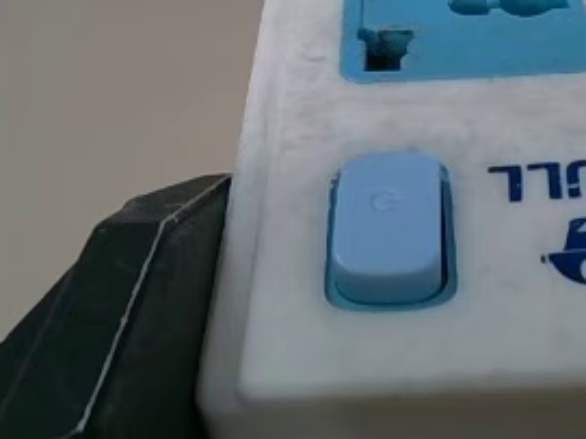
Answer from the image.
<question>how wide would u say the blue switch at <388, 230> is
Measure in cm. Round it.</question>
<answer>1 cm</answer>
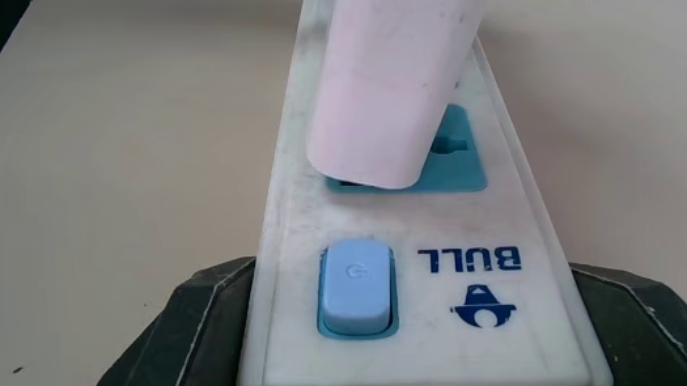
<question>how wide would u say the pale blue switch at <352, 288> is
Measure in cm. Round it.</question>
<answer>1 cm</answer>
